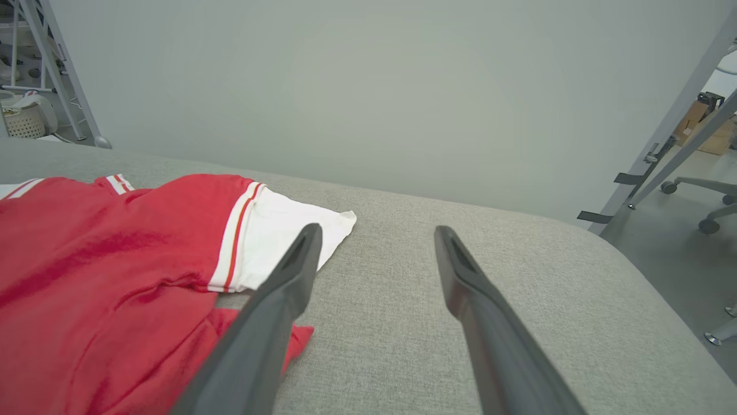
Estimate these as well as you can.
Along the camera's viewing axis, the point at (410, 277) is twenty-five centimetres out.
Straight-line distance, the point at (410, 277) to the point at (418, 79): thirty-four centimetres.
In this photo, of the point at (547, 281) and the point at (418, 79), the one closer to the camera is the point at (547, 281).
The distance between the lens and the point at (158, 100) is fifty-seven centimetres.
